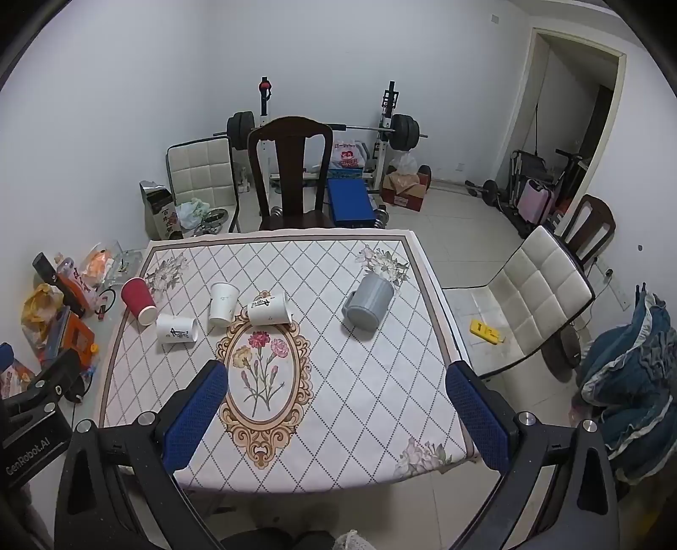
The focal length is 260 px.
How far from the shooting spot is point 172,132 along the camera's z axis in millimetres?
1120

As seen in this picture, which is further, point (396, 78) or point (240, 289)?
point (396, 78)

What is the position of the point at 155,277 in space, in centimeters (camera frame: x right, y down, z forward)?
(-54.0, -2.9, 64.4)

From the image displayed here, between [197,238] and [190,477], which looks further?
[197,238]

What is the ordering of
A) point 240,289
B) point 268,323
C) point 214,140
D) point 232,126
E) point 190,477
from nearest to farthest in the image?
point 190,477, point 268,323, point 240,289, point 214,140, point 232,126

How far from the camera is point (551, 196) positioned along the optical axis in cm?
182.4

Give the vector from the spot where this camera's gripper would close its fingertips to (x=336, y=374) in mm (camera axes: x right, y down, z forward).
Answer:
(0, 145, 391)

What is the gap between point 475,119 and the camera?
77.44 inches

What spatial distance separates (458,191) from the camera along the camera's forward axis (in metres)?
2.632

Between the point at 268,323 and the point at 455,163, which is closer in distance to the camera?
the point at 268,323

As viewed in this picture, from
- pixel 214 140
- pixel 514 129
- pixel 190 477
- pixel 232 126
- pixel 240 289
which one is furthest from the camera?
pixel 514 129

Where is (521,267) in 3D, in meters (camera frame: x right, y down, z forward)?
(0.787, -0.083, 0.907)

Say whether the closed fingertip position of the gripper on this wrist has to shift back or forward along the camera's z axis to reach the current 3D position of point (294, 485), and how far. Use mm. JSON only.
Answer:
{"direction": "forward", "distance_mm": 239}

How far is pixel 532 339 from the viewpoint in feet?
2.727

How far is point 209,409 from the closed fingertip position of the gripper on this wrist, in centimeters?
6.8

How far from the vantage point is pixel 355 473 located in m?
0.390

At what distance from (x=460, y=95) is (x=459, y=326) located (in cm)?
221.9

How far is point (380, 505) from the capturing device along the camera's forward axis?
81.9cm

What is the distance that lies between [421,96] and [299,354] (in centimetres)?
238.2

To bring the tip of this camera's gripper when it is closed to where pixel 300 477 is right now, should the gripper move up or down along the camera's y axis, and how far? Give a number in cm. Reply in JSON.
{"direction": "down", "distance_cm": 30.9}

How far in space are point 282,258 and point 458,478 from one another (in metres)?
1.242

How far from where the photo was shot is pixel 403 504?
2.695 ft

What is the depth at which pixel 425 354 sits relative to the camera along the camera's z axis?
22.01 inches

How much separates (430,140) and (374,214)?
3.974 feet

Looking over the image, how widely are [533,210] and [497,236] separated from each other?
1.788ft

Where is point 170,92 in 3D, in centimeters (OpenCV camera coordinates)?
(-95.1, -111.3, 94.6)

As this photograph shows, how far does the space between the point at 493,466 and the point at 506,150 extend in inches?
127.57
